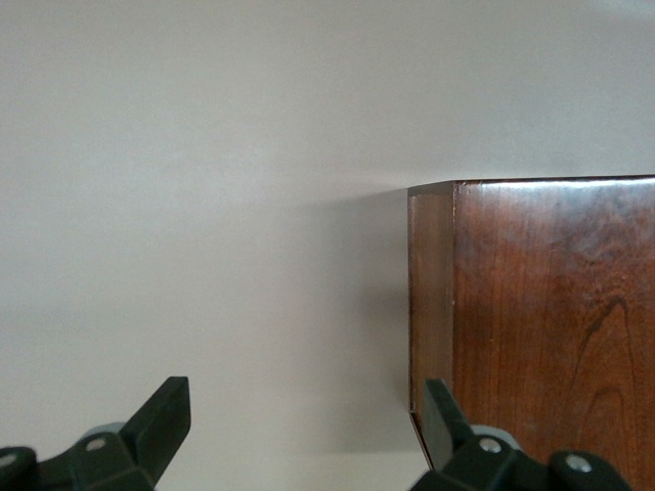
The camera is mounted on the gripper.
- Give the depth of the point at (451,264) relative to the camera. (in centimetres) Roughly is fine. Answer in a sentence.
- It's 38 centimetres away.
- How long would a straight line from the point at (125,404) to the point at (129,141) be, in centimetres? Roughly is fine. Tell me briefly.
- Somewhere around 40 centimetres.
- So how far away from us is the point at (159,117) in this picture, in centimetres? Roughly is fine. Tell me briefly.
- Around 57 centimetres.
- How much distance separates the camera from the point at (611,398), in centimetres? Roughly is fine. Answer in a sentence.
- Its depth is about 39 centimetres.
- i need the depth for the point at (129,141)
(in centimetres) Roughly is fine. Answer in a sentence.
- I'd say 57 centimetres.
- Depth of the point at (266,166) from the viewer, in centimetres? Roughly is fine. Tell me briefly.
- Depth: 57 centimetres.
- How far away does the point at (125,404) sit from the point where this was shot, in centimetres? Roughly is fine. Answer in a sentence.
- It's roughly 61 centimetres from the lens.
